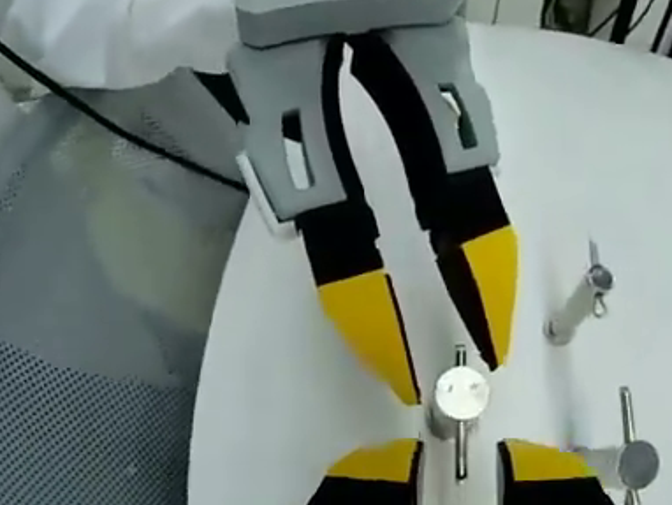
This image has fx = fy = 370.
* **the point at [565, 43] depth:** 0.36 metres
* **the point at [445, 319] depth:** 0.20 metres
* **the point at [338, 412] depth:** 0.18 metres
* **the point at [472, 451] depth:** 0.16 metres
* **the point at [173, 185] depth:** 0.26 metres
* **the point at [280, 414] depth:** 0.19 metres
